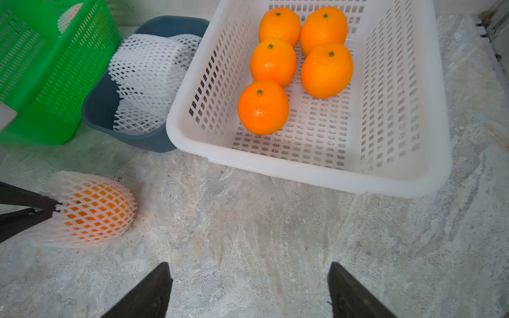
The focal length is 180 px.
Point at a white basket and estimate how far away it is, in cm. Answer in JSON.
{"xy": [303, 170], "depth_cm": 16.2}
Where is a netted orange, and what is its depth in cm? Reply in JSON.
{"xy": [96, 209], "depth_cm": 22.0}
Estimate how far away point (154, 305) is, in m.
0.08
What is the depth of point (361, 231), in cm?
23.1
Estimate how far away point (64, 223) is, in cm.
20.2
